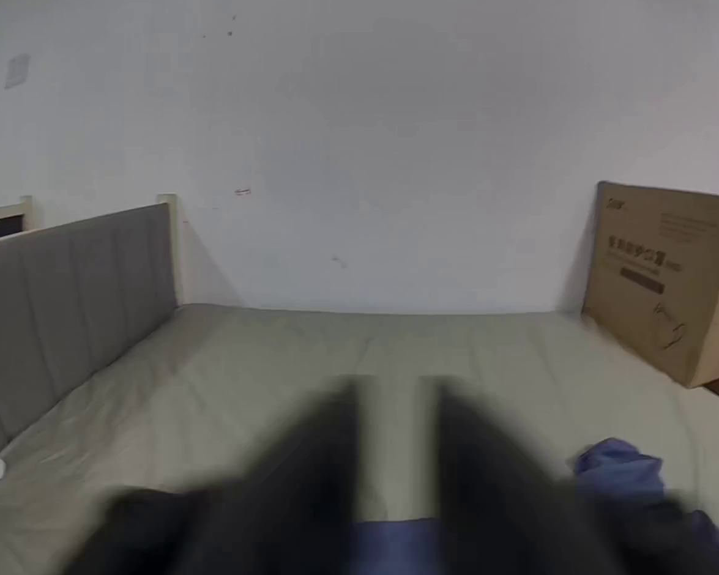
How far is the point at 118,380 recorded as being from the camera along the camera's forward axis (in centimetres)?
69.7

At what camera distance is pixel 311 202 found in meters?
1.099

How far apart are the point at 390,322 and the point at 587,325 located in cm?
69.3

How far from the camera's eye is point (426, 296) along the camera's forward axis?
1.184m

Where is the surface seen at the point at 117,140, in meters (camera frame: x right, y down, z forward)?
(-0.948, -0.507, 1.051)

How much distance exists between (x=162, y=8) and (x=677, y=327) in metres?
1.998

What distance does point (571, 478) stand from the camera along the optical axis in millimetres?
462

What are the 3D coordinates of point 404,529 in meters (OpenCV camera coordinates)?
(0.049, 0.329, 0.399)

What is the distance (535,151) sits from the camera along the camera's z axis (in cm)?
100.0

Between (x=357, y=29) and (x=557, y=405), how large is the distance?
3.951 ft

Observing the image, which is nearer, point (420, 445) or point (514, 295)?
point (420, 445)

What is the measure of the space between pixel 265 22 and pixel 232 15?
135 millimetres

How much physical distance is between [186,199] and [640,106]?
1.735 meters

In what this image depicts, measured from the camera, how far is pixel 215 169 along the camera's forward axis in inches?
42.34

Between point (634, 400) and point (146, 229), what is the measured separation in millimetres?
1394

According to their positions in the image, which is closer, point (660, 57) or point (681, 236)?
point (681, 236)

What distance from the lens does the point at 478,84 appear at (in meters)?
0.940

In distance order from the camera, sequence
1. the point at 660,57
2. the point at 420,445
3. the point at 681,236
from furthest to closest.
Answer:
the point at 660,57 → the point at 681,236 → the point at 420,445

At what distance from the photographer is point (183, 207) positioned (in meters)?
1.121

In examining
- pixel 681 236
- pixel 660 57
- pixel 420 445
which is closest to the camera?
pixel 420 445

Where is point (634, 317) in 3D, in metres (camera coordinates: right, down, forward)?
(0.847, 0.129, 0.863)

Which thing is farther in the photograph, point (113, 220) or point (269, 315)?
point (269, 315)

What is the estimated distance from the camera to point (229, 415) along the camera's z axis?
0.647 m
